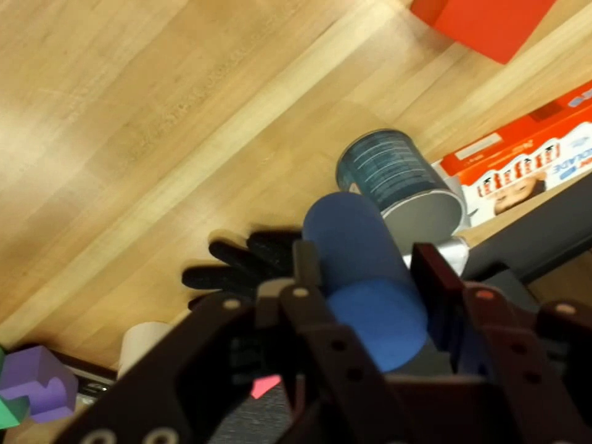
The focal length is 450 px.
How far from the camera would you say the point at (266, 93) is?
A. 181 mm
B. 334 mm
C. 53 mm
D. 98 mm
B. 334 mm
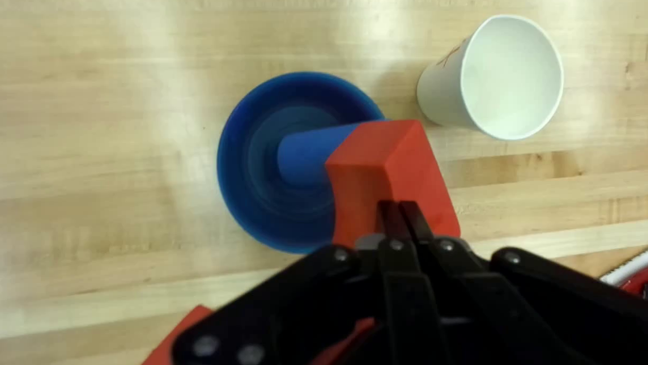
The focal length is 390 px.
How far from the camera would you say the point at (121, 237) is?
A. 308 mm
B. 508 mm
C. 113 mm
D. 187 mm
A. 308 mm
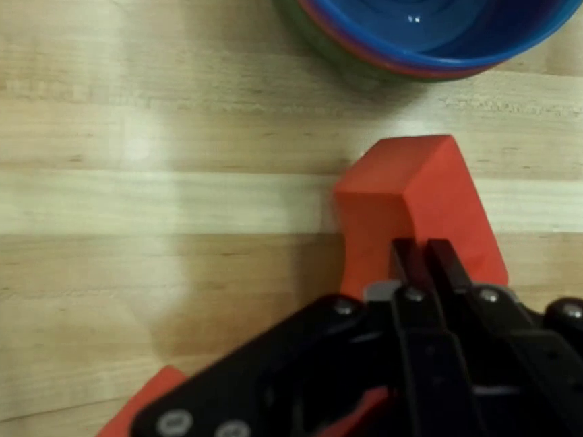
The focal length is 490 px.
How far from the camera would you say the bench at (73, 207) is?
A. 29 mm
B. 208 mm
C. 55 mm
D. 107 mm
B. 208 mm
